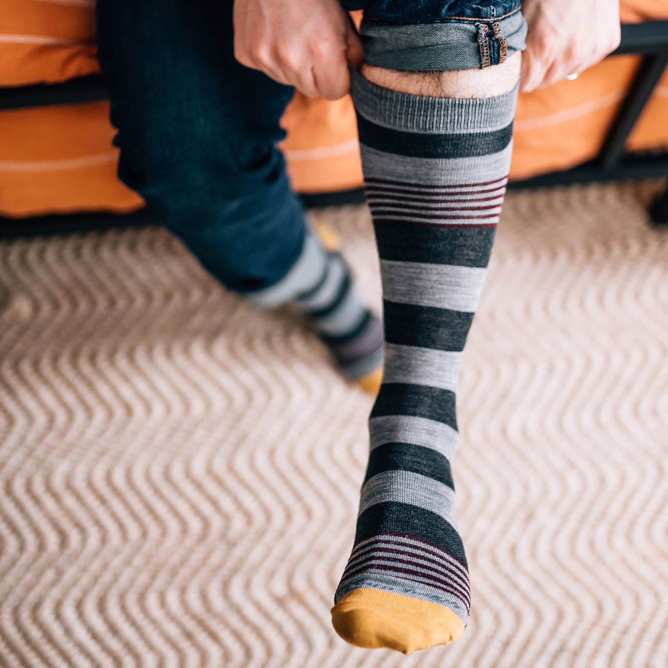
Judging from the image, the rolled-up jean cuff seen at [443, 43] is about 13 cm long.
The gray ribbed sock cuff seen at [431, 109] has a depth from the camera of 64 cm.
